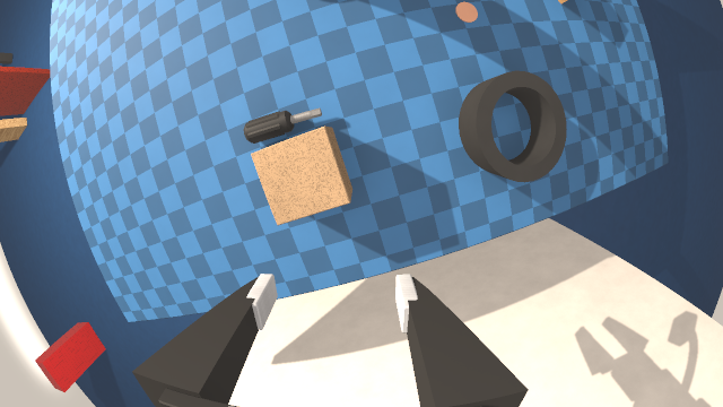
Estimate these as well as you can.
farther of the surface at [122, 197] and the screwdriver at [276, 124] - The surface at [122, 197].
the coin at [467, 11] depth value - 9.6 inches.
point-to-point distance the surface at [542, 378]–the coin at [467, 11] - 20.2 inches.
